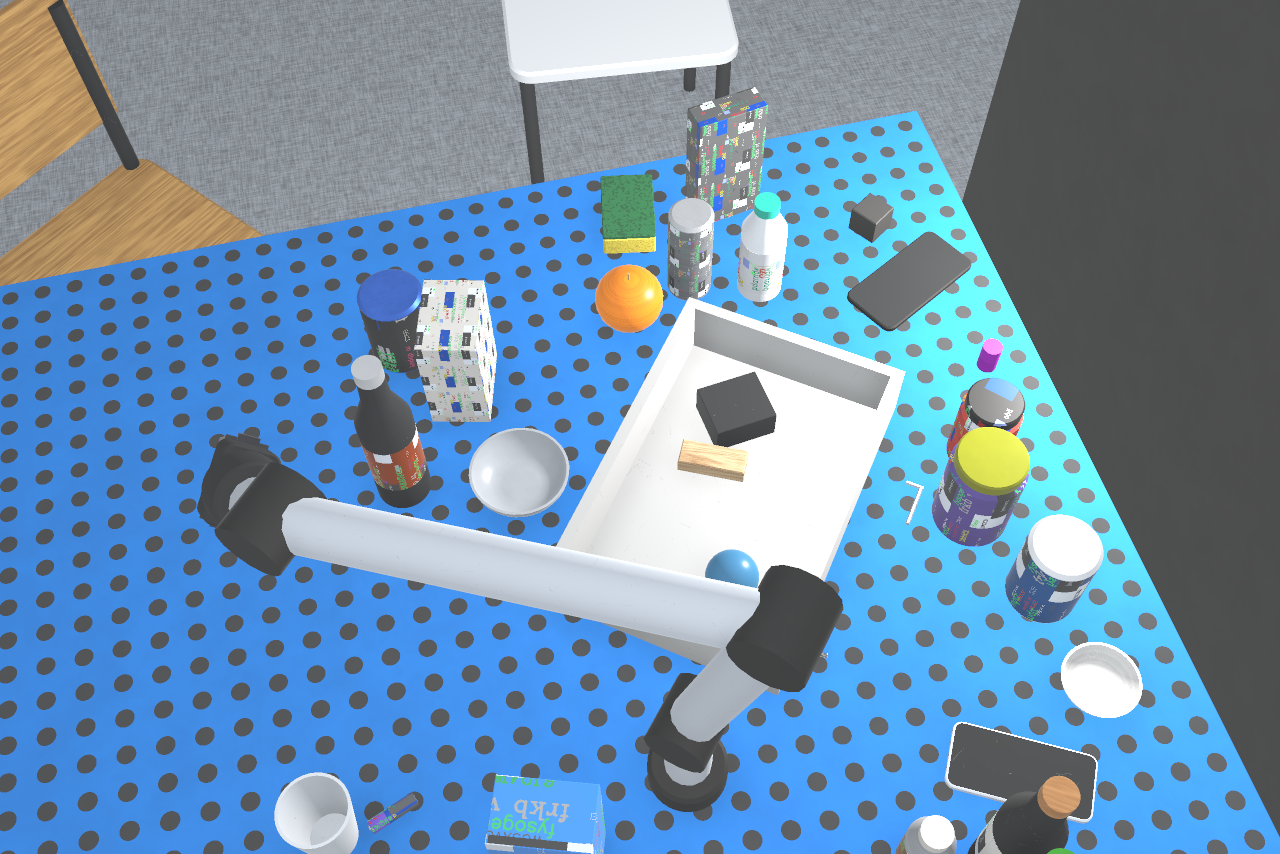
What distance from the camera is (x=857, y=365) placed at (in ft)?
4.822

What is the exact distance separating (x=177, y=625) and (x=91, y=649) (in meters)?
0.089

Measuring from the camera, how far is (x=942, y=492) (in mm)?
1396

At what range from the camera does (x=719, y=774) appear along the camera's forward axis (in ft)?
4.155

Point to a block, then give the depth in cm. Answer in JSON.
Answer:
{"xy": [713, 460], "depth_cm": 146.5}

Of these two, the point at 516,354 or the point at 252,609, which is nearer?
the point at 252,609

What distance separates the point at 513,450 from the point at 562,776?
0.374m

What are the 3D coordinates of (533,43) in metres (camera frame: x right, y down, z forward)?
(-0.203, -0.731, 2.517)

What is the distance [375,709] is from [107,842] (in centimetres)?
27.8

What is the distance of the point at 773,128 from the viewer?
9.920 feet

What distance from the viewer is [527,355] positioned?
1.572 m

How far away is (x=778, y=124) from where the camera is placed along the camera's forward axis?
9.941 feet

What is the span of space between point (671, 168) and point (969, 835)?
0.906 metres

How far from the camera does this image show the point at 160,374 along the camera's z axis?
1.563m

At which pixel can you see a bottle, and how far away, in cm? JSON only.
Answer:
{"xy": [389, 437], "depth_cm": 134.4}

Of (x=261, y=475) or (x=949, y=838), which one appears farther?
(x=949, y=838)

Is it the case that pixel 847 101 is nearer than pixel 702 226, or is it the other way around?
pixel 702 226

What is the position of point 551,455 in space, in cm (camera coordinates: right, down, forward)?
(-9.9, 3.2, 147.9)

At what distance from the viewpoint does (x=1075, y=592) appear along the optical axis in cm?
131.9
